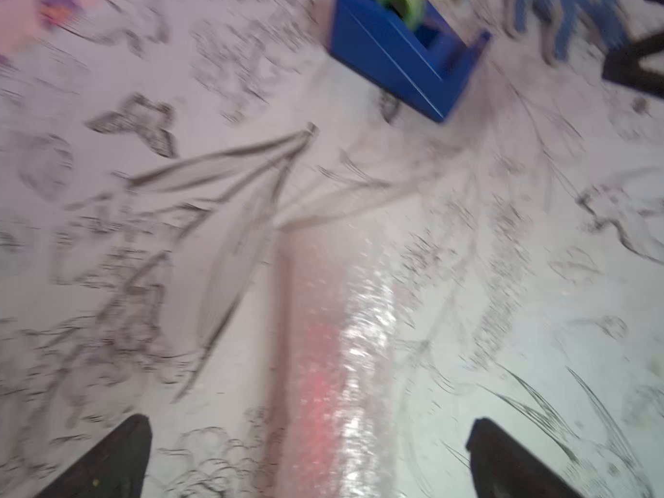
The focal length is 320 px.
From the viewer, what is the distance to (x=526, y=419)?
283 millimetres

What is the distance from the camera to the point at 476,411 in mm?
281

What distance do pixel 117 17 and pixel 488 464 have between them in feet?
1.61

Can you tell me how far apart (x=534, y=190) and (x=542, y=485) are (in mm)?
336

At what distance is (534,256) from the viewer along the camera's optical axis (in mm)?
325

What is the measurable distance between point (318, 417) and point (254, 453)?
5.6cm

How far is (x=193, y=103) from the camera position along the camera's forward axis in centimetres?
33.4

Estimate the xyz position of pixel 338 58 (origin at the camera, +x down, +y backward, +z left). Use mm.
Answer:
(-200, -368, -6)

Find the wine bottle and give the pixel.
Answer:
(317, 384)

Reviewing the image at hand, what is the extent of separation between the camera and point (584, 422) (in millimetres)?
288

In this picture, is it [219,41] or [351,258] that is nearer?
[351,258]

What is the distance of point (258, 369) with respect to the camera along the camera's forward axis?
27.1cm

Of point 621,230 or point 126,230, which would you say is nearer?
point 126,230

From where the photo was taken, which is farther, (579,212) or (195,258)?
(579,212)

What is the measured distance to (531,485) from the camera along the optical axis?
0.233 feet

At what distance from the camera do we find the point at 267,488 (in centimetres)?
24.9

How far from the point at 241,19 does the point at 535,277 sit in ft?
1.33

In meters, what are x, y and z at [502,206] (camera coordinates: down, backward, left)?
(-0.040, -0.337, -0.170)
